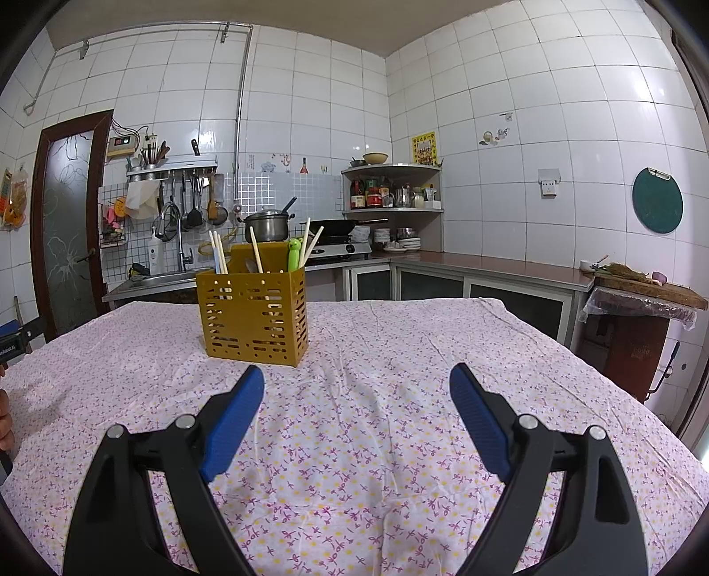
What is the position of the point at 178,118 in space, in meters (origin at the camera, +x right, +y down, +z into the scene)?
(-1.143, -1.121, 1.214)

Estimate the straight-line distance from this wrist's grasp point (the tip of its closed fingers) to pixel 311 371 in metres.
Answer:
0.238

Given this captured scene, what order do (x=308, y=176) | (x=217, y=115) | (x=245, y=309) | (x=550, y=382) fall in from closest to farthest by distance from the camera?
(x=550, y=382)
(x=245, y=309)
(x=217, y=115)
(x=308, y=176)

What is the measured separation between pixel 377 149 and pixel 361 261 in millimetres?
1260

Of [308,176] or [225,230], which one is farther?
[308,176]

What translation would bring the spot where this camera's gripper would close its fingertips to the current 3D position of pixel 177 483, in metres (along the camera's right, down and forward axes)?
(-0.046, 0.012, -0.085)

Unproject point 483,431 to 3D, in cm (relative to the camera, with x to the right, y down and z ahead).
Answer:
(4.3, 4.7, 7.5)

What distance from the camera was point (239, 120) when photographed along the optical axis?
1436 millimetres

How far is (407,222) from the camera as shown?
2166 millimetres

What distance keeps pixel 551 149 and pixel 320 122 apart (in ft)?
5.381

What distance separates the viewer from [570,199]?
111.0 cm

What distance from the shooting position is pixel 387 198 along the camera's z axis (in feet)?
6.278

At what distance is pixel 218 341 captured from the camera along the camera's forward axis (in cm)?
37.3

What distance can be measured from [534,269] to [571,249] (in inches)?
15.23

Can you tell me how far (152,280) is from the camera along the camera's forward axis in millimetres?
1124

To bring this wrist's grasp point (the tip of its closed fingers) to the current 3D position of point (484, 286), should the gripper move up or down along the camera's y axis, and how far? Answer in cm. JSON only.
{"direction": "up", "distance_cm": 5.9}

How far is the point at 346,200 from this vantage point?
2.054 meters

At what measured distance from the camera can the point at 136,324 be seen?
48.1 centimetres

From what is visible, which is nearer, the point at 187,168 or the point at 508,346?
the point at 508,346

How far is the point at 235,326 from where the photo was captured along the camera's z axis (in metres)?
0.365

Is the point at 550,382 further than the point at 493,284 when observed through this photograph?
No

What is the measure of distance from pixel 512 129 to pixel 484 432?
74.29 inches

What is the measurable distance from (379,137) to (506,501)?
8.269ft

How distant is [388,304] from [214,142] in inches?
62.97

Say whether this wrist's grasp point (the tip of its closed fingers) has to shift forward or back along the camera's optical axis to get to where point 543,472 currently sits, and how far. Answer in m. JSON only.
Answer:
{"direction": "back", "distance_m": 0.083}

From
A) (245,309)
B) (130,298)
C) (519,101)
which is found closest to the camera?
(245,309)

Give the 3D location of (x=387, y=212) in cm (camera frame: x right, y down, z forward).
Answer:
(24.6, -61.5, 204.0)
